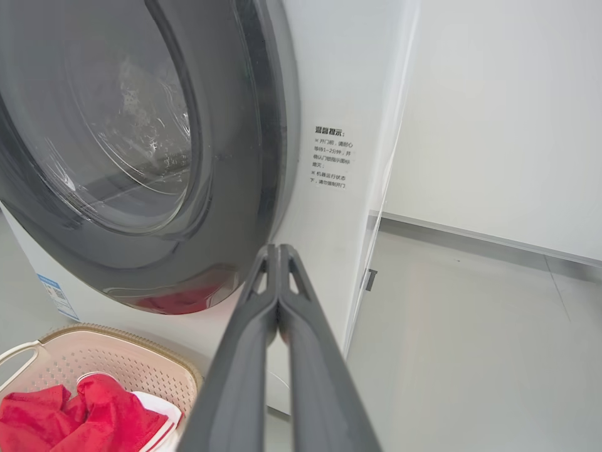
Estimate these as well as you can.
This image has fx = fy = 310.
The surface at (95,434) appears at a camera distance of 12.8 inches.
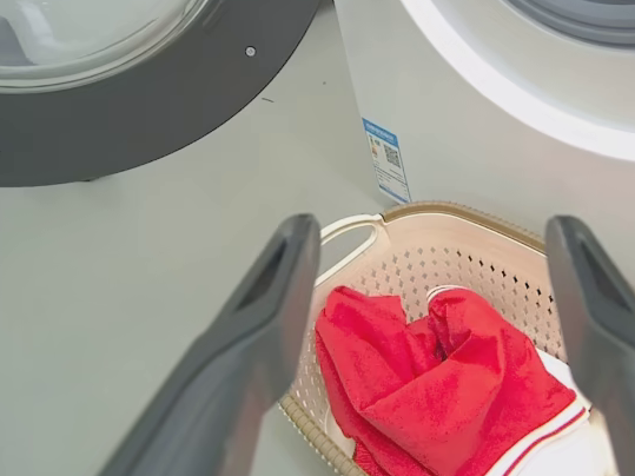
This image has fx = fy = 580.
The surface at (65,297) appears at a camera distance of 29.9 inches.
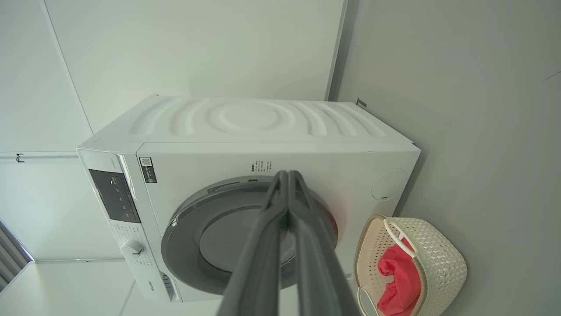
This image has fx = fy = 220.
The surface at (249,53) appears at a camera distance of 34.6 inches.
